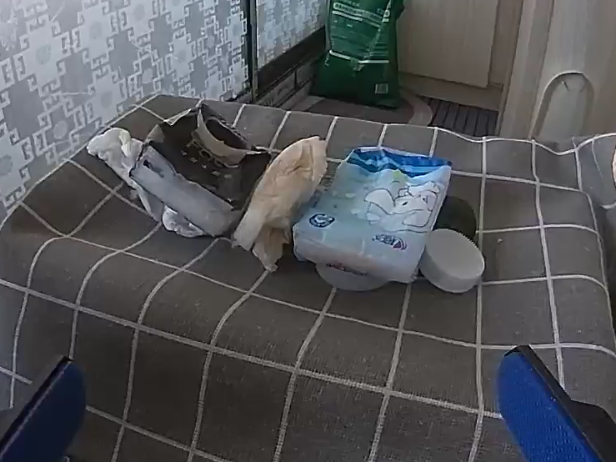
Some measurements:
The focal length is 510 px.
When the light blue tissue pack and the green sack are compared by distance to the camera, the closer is the light blue tissue pack.
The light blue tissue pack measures 5.6 cm across.
